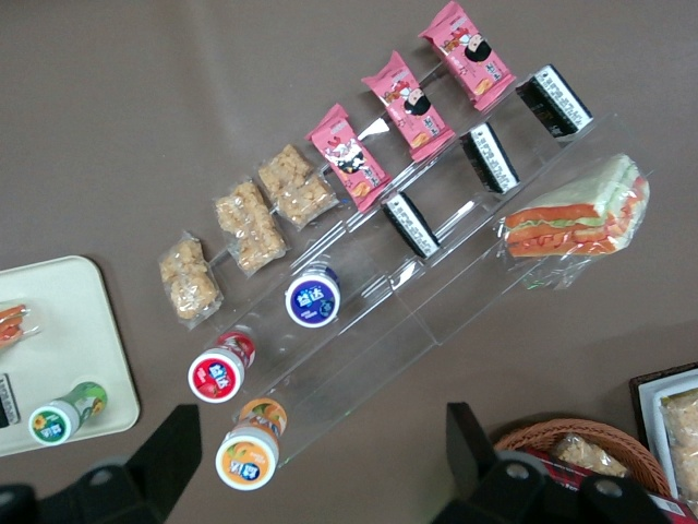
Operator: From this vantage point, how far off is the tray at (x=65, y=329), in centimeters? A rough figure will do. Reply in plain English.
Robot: The distance from the camera to the tray at (x=65, y=329) is 60 centimeters.
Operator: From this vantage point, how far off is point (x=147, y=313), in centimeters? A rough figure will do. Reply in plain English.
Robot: The distance from the camera to point (x=147, y=313) is 60 centimeters.
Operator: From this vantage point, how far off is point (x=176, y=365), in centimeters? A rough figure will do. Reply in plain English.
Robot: The distance from the camera to point (x=176, y=365) is 61 centimeters.
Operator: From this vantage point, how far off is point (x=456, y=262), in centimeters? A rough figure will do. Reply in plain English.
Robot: The distance from the camera to point (x=456, y=262) is 59 centimeters.
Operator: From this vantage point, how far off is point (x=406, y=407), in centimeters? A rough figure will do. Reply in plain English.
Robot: The distance from the camera to point (x=406, y=407) is 62 centimeters.
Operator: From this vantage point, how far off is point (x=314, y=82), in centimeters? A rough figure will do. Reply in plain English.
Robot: The distance from the camera to point (x=314, y=82) is 56 centimeters.
